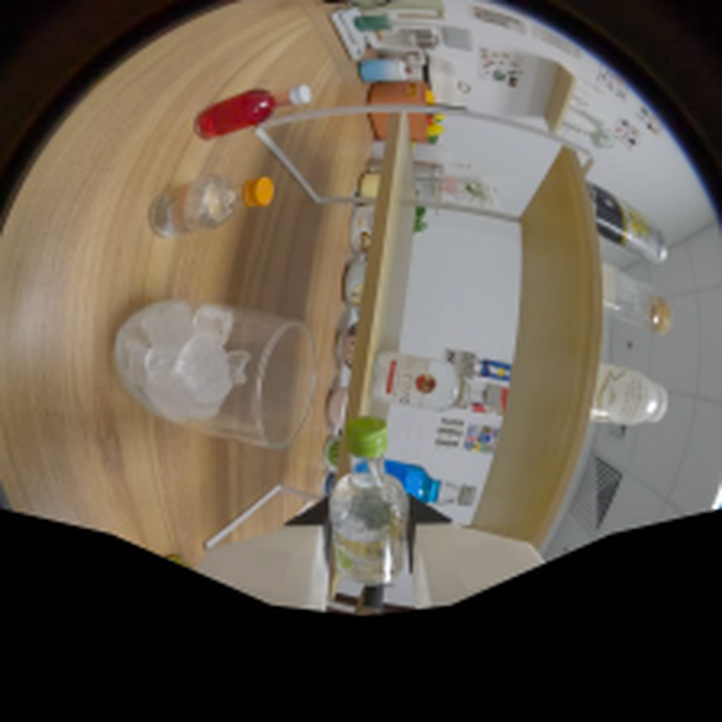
Measured from the camera, is the spot at pixel [427, 214] farther than the spot at pixel [526, 523]?
[A] Yes
[B] No
Answer: [A]
Where along the depth axis is the spot at pixel [172, 272], counting from the camera?
[A] 18 cm
[B] 12 cm
Answer: [A]
I need to know which of the spot at pixel [401, 588] and the spot at pixel [211, 265] is farther from the camera.
[A] the spot at pixel [401, 588]
[B] the spot at pixel [211, 265]
Answer: [A]
The spot at pixel [520, 191] is less than 200 cm from camera, true?
[A] No
[B] Yes
Answer: [B]
Estimate how far the spot at pixel [211, 265] lies from the spot at pixel [172, 272] in the physical scene.
[A] 5 cm
[B] 2 cm
Answer: [A]
Say whether the spot at pixel [427, 288] is located less than 110 cm from the camera that shot this.
[A] No
[B] Yes
Answer: [A]
What is the true 3D distance from the spot at pixel [526, 523] to the spot at pixel [427, 214]?
[A] 197 cm
[B] 295 cm
Answer: [A]
